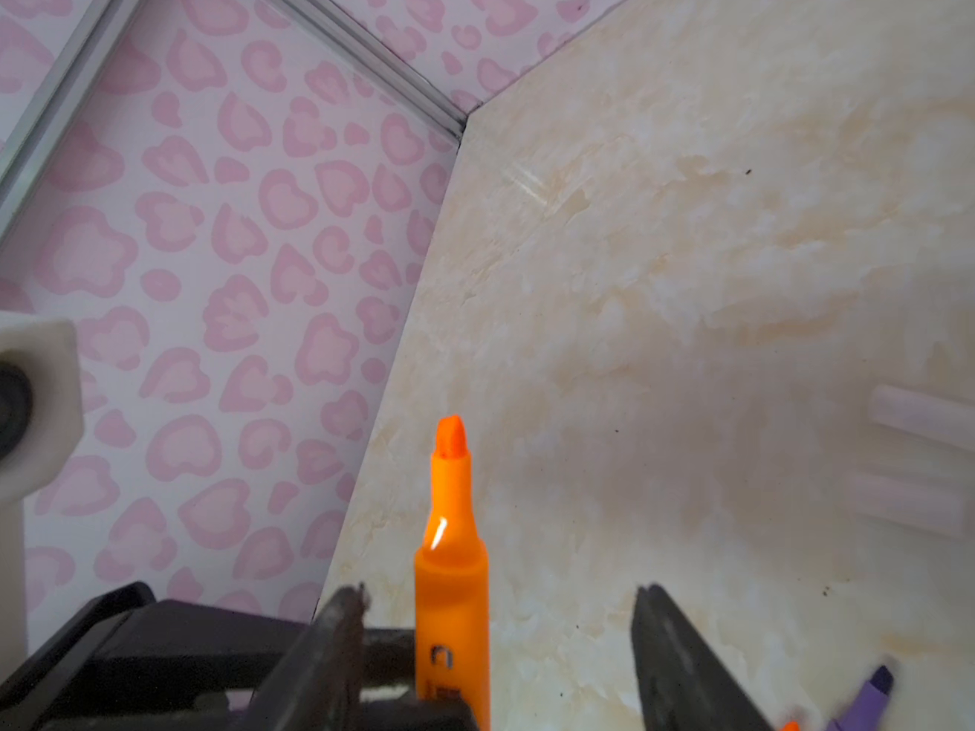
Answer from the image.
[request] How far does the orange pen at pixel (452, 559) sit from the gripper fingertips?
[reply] 0.5 in
